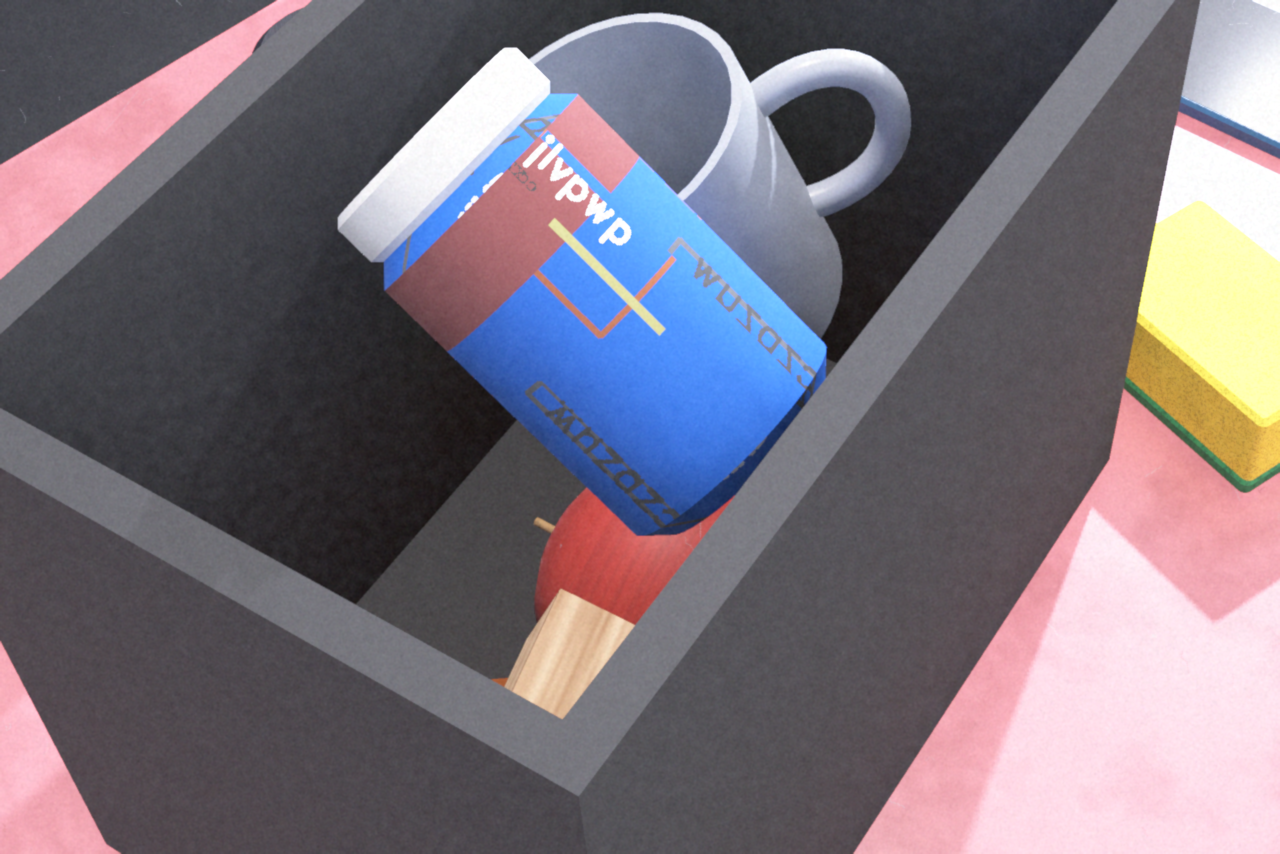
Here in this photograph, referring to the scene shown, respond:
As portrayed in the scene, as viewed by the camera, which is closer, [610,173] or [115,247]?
[610,173]

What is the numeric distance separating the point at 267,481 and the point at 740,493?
0.216m

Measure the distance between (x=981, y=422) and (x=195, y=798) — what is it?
23.4 cm

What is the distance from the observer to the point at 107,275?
1.722 feet

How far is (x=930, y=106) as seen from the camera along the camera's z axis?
0.647m

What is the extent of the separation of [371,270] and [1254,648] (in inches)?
12.17

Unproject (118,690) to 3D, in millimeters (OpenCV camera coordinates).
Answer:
(-134, 68, 540)

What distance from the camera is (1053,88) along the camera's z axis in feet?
1.754

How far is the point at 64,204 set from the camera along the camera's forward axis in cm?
84.3

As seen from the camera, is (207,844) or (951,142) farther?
(951,142)

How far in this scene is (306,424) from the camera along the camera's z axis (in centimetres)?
63.5

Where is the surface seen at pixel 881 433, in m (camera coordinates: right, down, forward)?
(0.056, 0.002, 0.488)

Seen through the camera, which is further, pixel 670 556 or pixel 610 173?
pixel 670 556

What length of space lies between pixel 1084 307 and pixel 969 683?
0.458ft

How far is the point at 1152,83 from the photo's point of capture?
0.570 meters

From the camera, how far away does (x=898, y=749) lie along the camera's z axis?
639 millimetres

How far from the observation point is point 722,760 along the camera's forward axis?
487 mm

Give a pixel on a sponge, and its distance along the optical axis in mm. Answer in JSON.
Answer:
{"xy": [1212, 344], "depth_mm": 715}
